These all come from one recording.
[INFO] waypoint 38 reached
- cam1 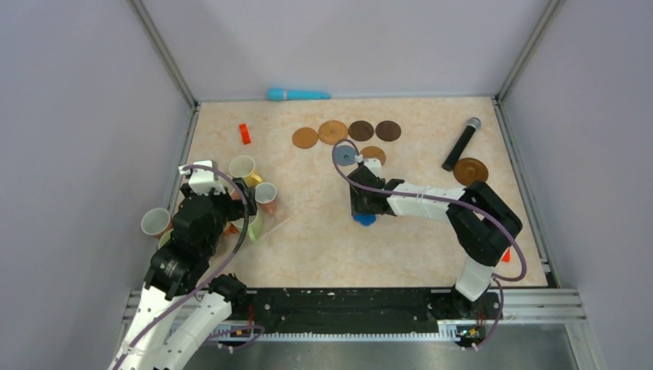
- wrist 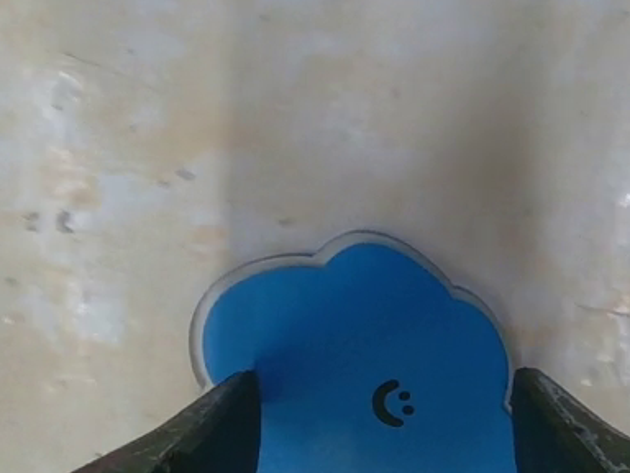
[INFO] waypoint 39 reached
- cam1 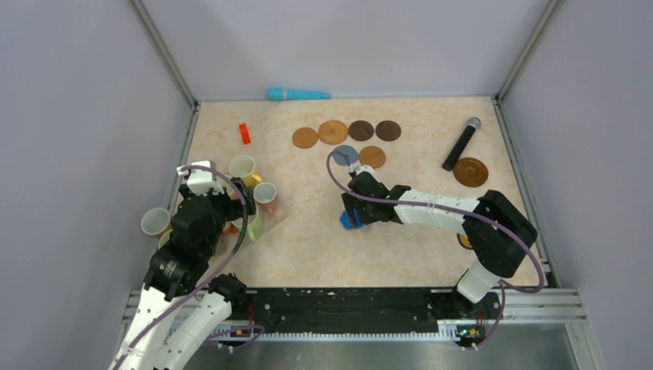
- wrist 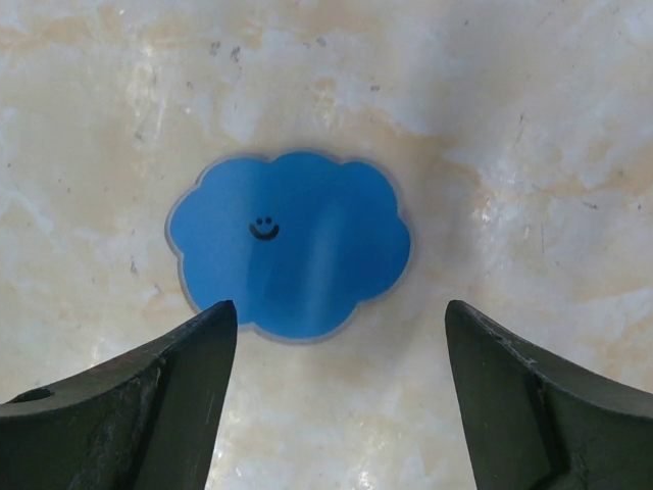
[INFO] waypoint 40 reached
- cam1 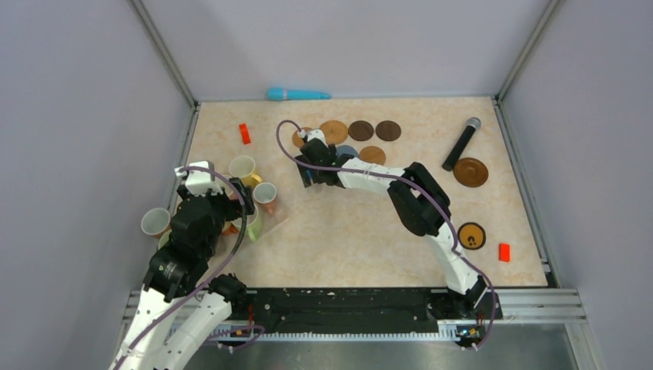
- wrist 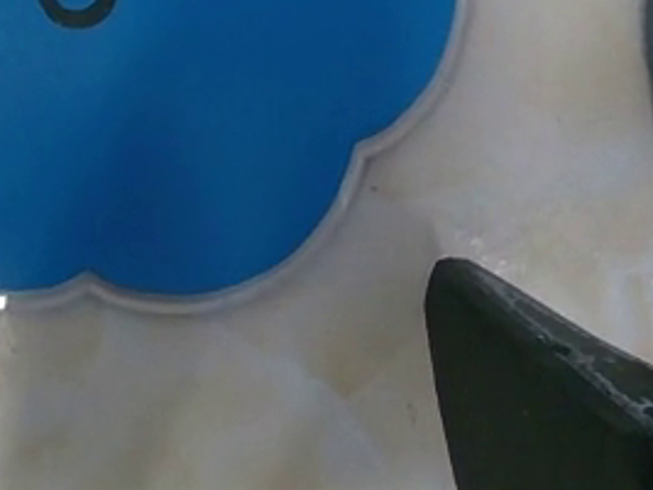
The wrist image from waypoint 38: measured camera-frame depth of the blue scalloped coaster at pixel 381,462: 0.153 metres
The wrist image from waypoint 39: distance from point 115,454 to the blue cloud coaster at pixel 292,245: 0.097 metres
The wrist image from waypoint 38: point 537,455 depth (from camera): 0.117 metres
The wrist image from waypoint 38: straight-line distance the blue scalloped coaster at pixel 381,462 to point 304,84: 0.082 metres
